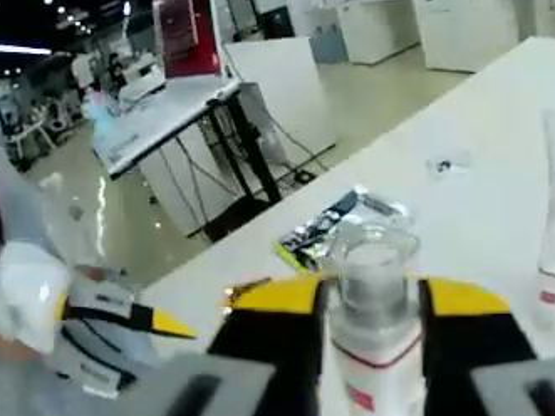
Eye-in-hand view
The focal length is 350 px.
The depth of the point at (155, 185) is 2.0 meters.
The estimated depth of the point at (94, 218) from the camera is 3.0 meters.
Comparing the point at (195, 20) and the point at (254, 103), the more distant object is the point at (254, 103).
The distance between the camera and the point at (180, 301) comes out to 0.5 meters.
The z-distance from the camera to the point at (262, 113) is 2.1 meters.
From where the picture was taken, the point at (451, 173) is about 0.4 meters away.
